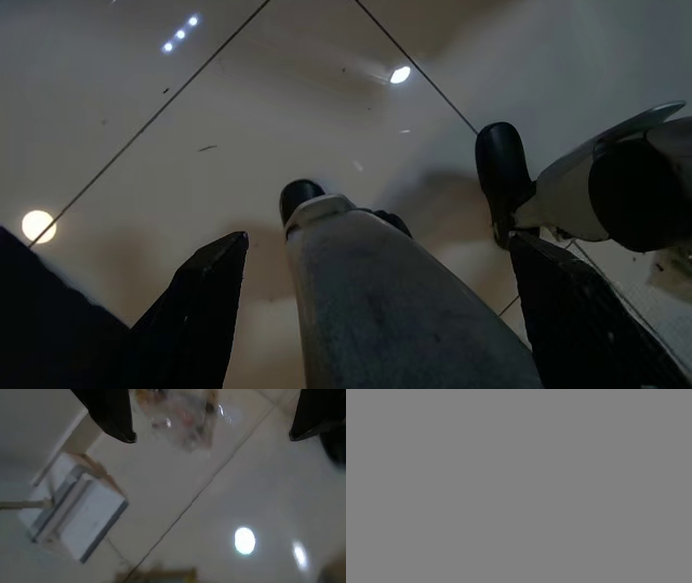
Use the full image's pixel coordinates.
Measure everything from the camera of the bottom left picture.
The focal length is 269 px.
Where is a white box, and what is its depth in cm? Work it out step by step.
Location: (79, 511)
Edges: (45, 548), (102, 468)
Size in pixels = sqrt((102 - 45)**2 + (548 - 468)**2) = 98 px
True size ~ 28.2 cm
Depth = focal length * true size / size in pixels = 269 * 28.2 / 98 = 77.4 cm
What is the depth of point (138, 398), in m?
0.780
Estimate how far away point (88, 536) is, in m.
0.798
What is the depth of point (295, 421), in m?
0.111
